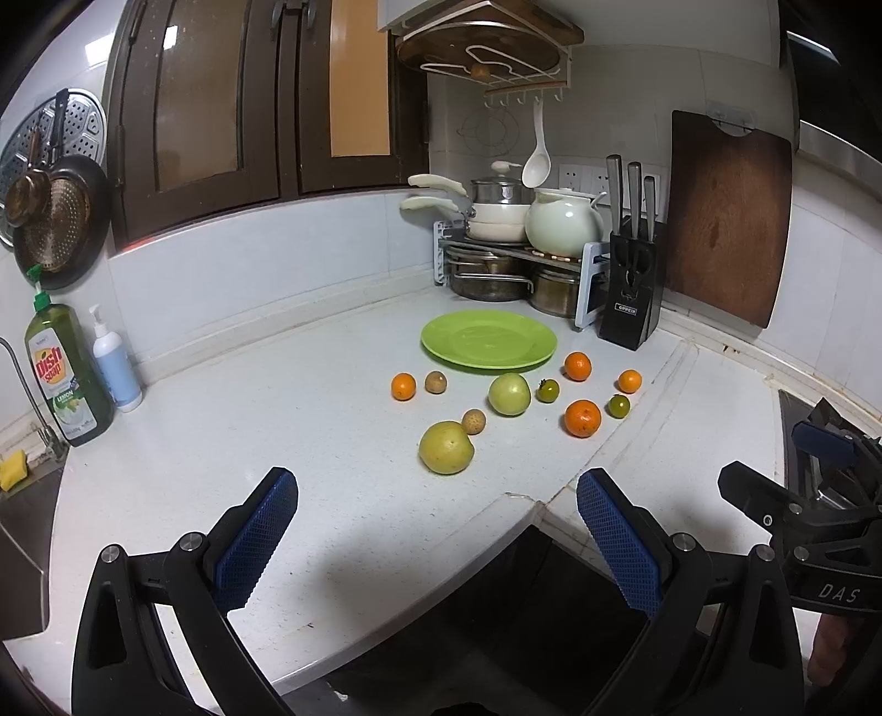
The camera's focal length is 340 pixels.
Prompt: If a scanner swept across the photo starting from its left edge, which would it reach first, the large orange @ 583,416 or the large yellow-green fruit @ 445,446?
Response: the large yellow-green fruit

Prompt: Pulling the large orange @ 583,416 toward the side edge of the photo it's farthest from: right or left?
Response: left

